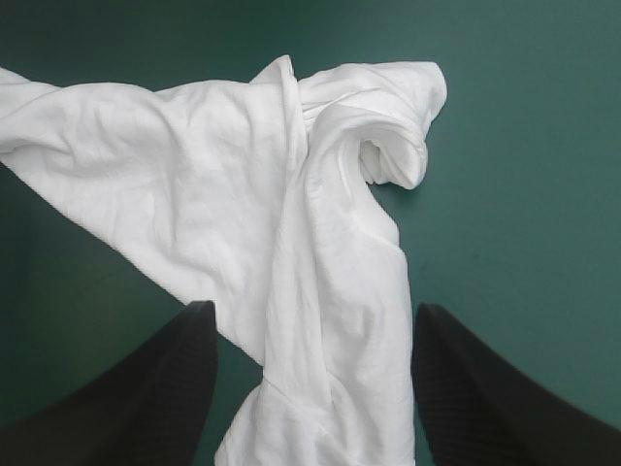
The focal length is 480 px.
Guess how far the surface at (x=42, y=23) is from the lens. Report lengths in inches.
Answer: 17.0
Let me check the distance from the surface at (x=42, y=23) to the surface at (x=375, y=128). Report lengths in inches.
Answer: 12.7
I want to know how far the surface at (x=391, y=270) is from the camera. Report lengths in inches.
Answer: 13.2
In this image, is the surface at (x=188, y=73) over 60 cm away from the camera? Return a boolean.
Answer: False
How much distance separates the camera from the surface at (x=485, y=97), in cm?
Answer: 35.9
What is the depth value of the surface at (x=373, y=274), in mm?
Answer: 338
